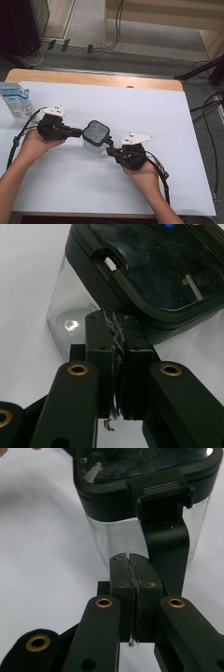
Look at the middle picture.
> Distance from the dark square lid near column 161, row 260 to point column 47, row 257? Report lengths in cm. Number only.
12.2
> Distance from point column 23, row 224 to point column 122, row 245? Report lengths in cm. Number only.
14.9
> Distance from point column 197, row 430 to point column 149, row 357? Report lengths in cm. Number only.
3.0
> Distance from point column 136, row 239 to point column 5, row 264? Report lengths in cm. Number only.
11.6
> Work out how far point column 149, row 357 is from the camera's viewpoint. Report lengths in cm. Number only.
8.1
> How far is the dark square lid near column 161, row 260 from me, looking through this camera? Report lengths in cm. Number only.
12.5
